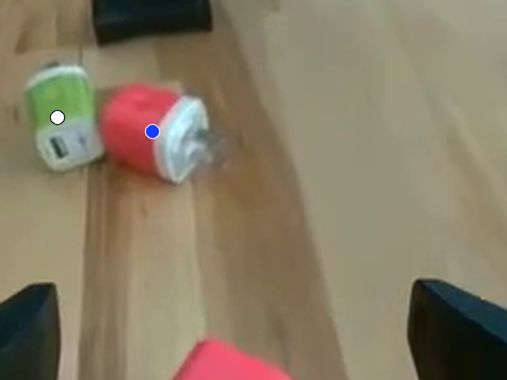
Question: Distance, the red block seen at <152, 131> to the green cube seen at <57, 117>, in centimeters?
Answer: 4.1

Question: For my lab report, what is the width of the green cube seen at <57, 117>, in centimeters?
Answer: 2.7

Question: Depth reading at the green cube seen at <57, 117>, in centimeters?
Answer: 28.5

